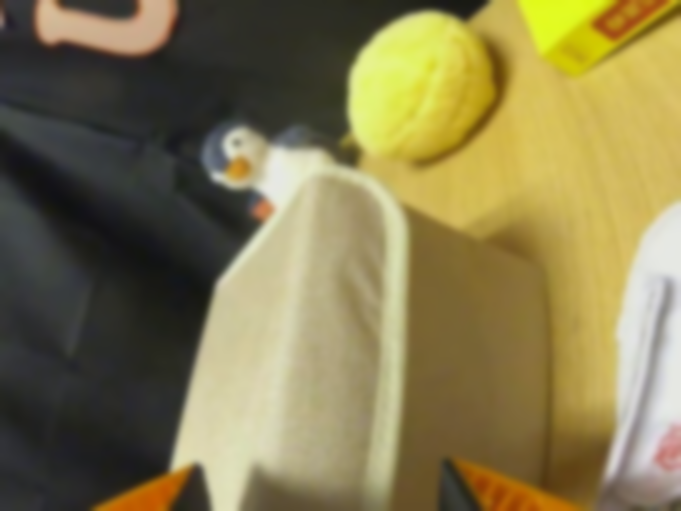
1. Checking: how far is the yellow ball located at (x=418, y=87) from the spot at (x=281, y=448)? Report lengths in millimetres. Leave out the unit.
334
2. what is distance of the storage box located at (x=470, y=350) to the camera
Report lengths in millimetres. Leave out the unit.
199
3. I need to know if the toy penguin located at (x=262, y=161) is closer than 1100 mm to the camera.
Yes
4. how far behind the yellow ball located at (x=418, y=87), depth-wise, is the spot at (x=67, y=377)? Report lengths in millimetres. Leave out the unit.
516
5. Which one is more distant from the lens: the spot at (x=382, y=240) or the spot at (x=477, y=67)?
spot at (x=477, y=67)
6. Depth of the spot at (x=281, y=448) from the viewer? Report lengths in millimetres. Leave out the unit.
138
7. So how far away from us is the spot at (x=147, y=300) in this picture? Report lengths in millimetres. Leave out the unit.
1013
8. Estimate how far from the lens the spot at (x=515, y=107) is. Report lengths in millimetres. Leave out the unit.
374
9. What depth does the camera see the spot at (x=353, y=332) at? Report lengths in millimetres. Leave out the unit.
164
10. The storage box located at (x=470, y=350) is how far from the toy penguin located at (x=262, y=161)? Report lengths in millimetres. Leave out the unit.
458
